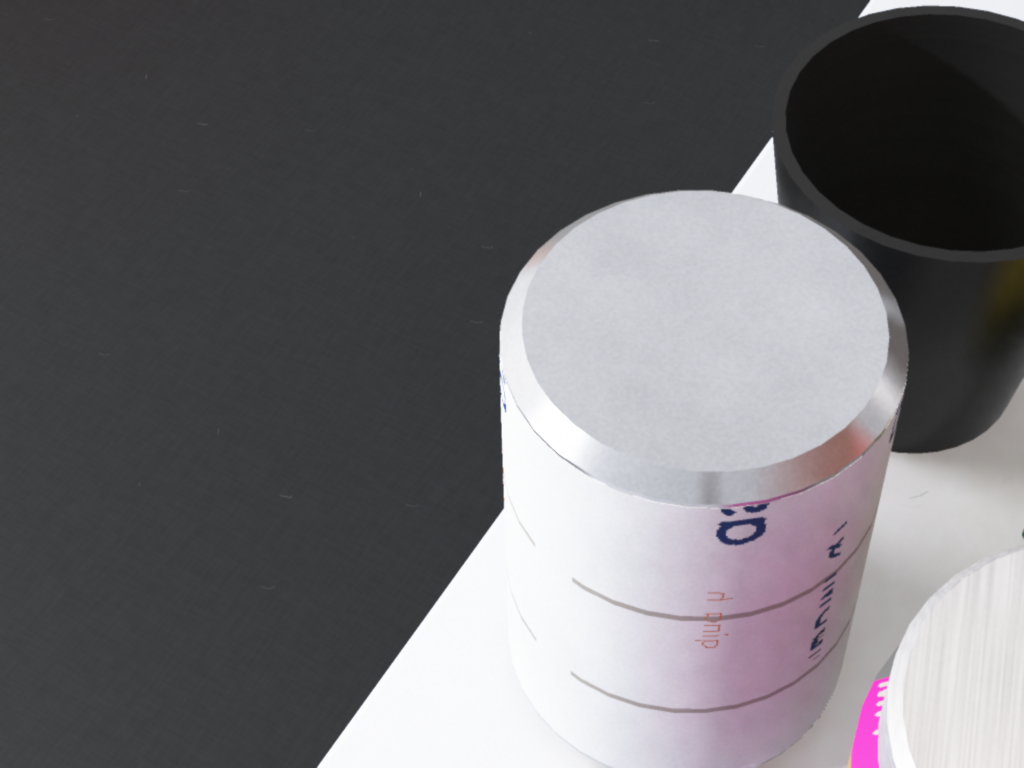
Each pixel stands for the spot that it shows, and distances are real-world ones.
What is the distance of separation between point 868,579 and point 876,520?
17mm

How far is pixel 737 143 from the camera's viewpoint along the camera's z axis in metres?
1.612

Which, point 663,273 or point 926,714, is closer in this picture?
point 926,714

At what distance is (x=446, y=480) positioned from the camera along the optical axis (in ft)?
4.623

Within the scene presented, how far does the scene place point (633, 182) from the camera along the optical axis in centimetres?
158.7

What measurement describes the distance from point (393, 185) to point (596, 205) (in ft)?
0.536

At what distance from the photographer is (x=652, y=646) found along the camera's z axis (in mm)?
377

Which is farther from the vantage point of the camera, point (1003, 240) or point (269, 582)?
point (269, 582)

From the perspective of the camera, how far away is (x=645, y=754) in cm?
41.1

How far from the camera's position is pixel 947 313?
0.421 m

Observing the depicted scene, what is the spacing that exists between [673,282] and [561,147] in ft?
4.135

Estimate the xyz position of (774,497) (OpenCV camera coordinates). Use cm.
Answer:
(4.5, 1.9, 33.9)

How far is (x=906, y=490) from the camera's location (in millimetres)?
469

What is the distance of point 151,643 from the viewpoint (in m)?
1.330

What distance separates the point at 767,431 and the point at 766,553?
24 mm

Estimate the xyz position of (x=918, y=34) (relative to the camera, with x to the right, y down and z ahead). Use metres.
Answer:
(0.093, -0.080, 0.454)

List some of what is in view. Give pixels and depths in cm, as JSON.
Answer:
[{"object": "cup", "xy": [923, 176], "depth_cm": 48.2}]

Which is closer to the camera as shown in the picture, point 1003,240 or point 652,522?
point 652,522
